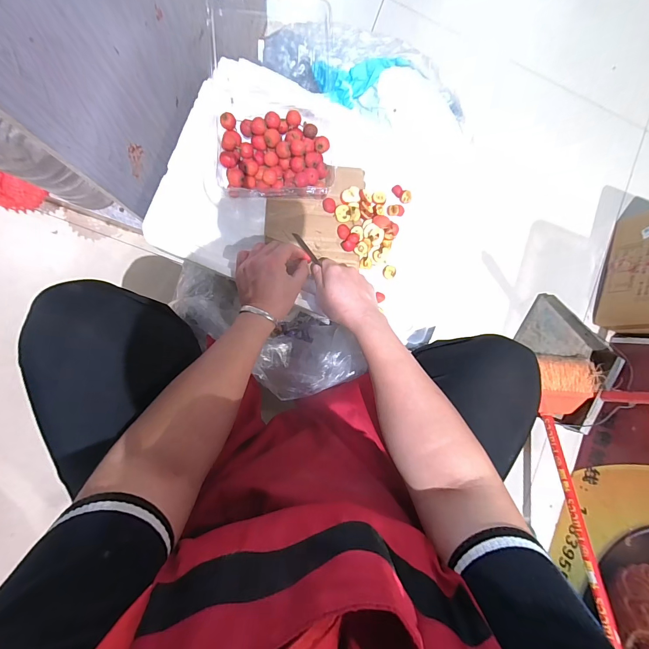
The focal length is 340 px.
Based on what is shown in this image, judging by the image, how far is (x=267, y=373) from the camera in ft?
1.752

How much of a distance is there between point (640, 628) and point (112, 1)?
4.219ft

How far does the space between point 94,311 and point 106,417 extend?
10.7 centimetres

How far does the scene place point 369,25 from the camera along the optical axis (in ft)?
2.680

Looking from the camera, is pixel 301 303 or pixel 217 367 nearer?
pixel 217 367

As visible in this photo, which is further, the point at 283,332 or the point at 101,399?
the point at 283,332

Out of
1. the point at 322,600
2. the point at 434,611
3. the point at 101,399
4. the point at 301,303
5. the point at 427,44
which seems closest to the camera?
the point at 322,600

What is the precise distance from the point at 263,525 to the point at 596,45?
137.2 cm

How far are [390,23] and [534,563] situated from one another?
3.541 ft

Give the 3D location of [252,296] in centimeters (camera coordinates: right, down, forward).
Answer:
(-9.5, -3.7, 45.0)

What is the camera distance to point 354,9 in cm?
81.0

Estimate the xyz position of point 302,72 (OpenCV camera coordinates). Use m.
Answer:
(-0.035, -0.403, 0.544)

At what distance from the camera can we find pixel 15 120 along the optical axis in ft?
0.936

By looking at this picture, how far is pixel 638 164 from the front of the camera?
104.1cm

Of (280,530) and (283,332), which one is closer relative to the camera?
(280,530)

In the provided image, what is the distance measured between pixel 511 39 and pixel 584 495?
1201mm

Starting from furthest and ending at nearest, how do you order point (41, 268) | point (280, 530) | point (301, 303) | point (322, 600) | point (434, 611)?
point (41, 268), point (301, 303), point (280, 530), point (434, 611), point (322, 600)

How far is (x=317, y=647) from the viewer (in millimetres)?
171

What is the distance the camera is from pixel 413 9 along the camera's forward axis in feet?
2.759

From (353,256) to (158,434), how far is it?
36.5cm

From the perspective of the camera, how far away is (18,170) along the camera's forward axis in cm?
47.2

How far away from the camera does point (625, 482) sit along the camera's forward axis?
0.785m

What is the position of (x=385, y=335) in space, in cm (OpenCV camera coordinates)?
(7.6, 1.3, 41.9)
